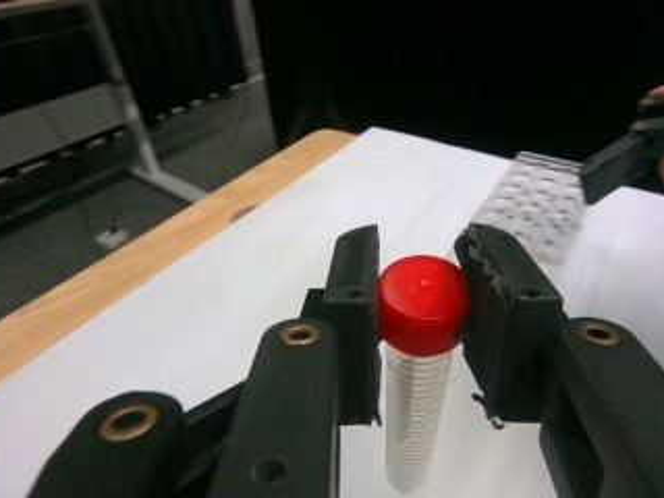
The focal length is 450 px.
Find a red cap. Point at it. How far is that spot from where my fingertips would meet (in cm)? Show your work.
Where the fingertips would meet: at (418, 279), depth ≈ 11.4 cm
Red cap: at (424, 289), depth ≈ 9.2 cm
Forward = object depth − fingertip depth = 9.2 − 11.4 = -2.2 cm
Right of the fingertips ≈ 0.0 cm
Down from the fingertips ≈ 0.1 cm
Straight-line distance = √(forward² + right² + down²) = √((-2.2)² + 0.0² + 0.1²) = 2.2 cm
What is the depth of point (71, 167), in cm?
189.0
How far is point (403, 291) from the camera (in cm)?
9.1
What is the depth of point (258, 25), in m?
1.37
